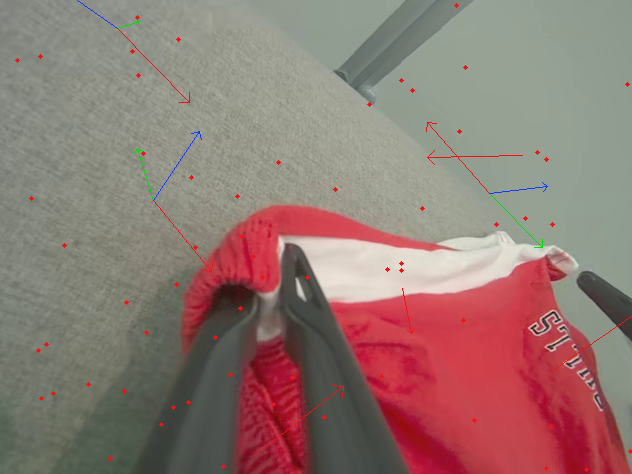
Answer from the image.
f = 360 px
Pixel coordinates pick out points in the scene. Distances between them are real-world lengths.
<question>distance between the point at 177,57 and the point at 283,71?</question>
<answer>7 centimeters</answer>
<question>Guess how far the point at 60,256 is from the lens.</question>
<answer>9 centimeters</answer>
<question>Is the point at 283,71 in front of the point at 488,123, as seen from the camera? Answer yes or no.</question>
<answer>yes</answer>
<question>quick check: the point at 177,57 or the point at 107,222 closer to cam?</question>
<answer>the point at 107,222</answer>
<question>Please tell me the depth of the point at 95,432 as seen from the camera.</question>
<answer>9 centimeters</answer>
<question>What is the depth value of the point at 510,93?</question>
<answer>56 centimeters</answer>
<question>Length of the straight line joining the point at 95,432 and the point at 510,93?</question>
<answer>63 centimeters</answer>
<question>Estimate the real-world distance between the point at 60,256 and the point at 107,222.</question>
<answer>2 centimeters</answer>
